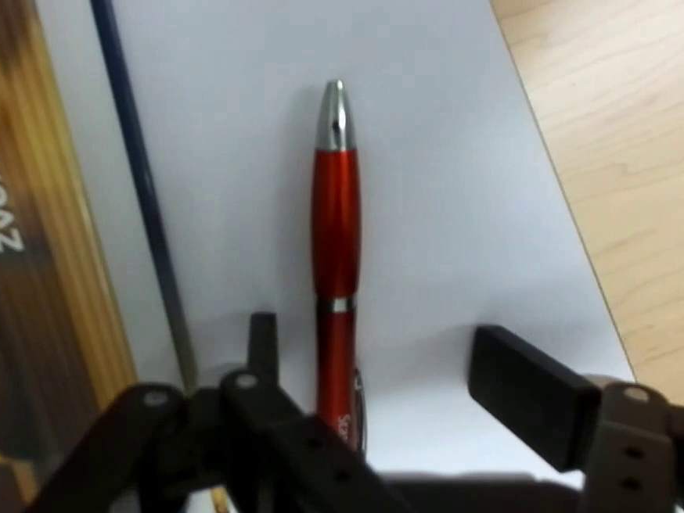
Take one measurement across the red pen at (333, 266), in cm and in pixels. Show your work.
Physical span ≈ 1.2 cm
Opposite edges: (312, 267), (359, 266)
Apparent span = √((359 - 312)² + (267 - 266)²) = 47 px
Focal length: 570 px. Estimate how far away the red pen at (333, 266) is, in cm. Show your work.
Distance = focal length × physical span / apparent span = 570 × 1.2 / 47 = 14.6 cm
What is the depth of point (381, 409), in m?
0.175
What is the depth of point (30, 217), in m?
0.127
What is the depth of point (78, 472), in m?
0.095
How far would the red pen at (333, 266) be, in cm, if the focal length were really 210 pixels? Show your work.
Distance = focal length × physical span / apparent span = 210 × 1.2 / 47 = 5.4 cm
